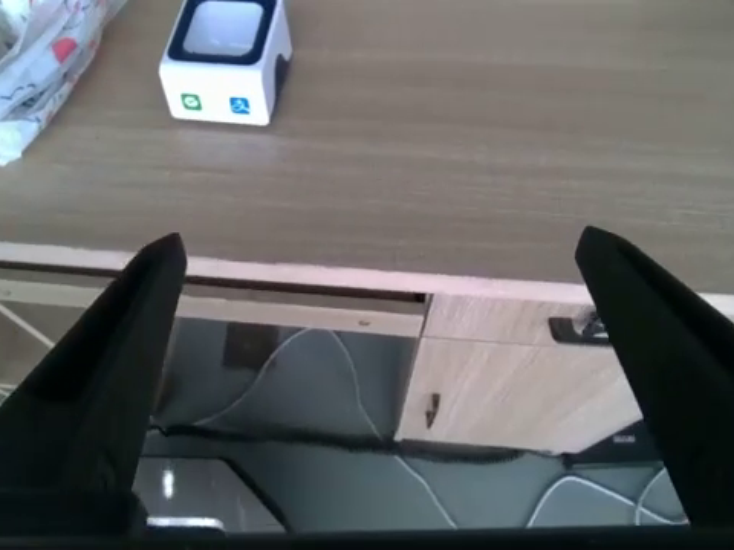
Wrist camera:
Input: Depth reading at the bag at 0,113? A rough figure will do.
Output: approximately 16in
Input: Would you say the scanner at 225,63 sits under 7.8in away from the camera? Answer yes or no.
Output: no
Input: What's the z-distance of the spot at pixel 425,190 from the camera? A rough figure will do.
Output: approximately 17in
Input: Which of the spot at pixel 38,472 or the spot at pixel 653,475 is the shorter distance from the camera?
Output: the spot at pixel 38,472
Input: Depth reading at the spot at pixel 419,248? A rough figure will do.
Output: approximately 16in
Input: What distance separates the spot at pixel 529,411 from the camera? A rough figure will do.
Output: approximately 28in
